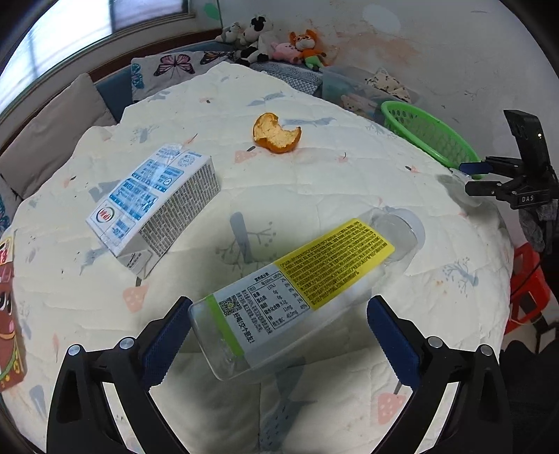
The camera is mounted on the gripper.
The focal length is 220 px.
The point at column 226, row 341 to the point at column 180, row 359, how far? In cm, please. Leave out the unit.

6

In this picture, how far from the camera is the point at column 146, row 235? In cm, please. Leave out the unit.

13

Could you estimate how far the point at column 226, row 341 is from the camera? In cm, please. Leave out the unit.

9

Tell me how far into the scene the point at column 298, row 173 sits, measured from the camera. In cm, please. Leave out the unit.

22

Compute the depth difference, the point at column 113, row 198 minus the point at column 180, row 359. In cm, please. Leave out the unit.

2

What's the extra depth of the point at column 143, row 190 beyond the point at column 384, row 361? In cm, please. Leave out the unit.

2

What's the straight distance from the point at column 143, row 190 over to the point at column 384, row 361? In cm, please. Leave out the unit.

22

